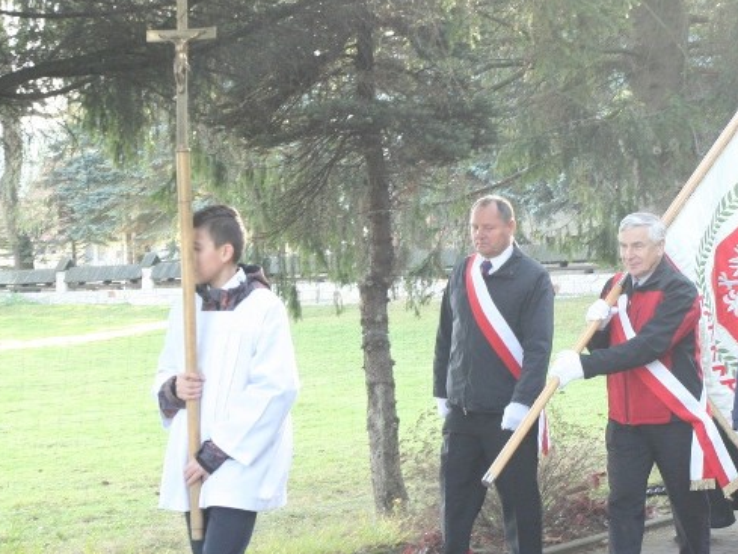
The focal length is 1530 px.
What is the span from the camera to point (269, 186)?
13.8m

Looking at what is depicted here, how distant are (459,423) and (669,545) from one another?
7.27 ft

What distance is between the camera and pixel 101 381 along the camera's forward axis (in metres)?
37.7

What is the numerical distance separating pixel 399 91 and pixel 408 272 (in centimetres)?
294

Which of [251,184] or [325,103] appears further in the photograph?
[251,184]

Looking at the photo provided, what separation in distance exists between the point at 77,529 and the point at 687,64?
7.72m

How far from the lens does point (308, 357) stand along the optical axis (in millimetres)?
38103

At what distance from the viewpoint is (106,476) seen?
20643 millimetres

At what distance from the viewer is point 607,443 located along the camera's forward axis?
7506 mm

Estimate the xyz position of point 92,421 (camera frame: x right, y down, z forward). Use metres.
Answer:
(-5.13, 2.69, 28.65)

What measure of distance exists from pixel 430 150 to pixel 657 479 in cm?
315

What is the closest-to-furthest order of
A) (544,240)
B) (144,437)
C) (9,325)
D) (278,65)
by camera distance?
(278,65) → (544,240) → (144,437) → (9,325)

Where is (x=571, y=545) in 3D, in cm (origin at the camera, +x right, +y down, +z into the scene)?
(124, 164, 929)

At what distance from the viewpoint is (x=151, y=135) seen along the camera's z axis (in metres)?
9.30

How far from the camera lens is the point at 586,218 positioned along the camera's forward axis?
609 inches

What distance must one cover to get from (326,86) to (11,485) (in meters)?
10.7

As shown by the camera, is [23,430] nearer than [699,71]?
No

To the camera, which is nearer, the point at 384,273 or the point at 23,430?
the point at 384,273

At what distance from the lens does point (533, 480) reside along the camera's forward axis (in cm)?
803

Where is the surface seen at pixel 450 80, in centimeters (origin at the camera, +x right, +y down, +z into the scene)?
(66, -160, 1242)

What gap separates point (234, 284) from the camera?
19.3 ft

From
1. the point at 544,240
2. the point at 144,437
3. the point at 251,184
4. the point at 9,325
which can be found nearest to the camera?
the point at 251,184

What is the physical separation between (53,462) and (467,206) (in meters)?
9.91
